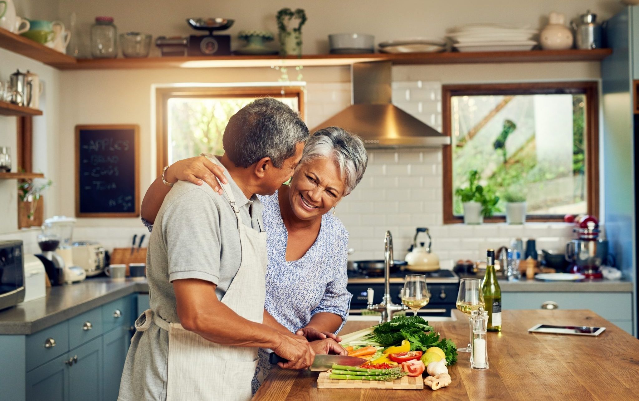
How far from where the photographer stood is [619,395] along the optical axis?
1654 mm

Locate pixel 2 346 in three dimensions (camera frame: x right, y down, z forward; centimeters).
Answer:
(-136, 63, 279)

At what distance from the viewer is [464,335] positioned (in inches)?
93.4

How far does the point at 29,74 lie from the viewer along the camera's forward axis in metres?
3.82

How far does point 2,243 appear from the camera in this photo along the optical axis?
10.1 ft

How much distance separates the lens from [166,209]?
5.13ft

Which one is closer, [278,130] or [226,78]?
[278,130]

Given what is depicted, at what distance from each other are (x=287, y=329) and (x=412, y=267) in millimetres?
2419

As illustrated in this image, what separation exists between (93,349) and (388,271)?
1747 millimetres

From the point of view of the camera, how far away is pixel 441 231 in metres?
4.76

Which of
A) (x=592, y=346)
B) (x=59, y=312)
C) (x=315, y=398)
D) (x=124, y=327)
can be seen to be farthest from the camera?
(x=124, y=327)

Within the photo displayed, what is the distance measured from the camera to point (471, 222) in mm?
4762

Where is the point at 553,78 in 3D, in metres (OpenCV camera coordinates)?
(1.69, -0.88, 4.70)

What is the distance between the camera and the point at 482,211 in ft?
15.6

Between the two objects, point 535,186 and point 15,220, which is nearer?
point 15,220

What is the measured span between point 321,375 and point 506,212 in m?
3.37

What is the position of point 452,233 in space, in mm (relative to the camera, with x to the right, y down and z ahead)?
(972, 242, 4762)

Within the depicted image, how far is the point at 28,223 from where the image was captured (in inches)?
170

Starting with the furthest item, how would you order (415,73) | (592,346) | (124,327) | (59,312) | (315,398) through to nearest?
(415,73) → (124,327) → (59,312) → (592,346) → (315,398)

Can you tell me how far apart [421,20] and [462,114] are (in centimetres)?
76

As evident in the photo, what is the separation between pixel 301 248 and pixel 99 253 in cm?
261

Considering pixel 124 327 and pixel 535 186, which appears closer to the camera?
pixel 124 327

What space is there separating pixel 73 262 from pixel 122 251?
0.50 m
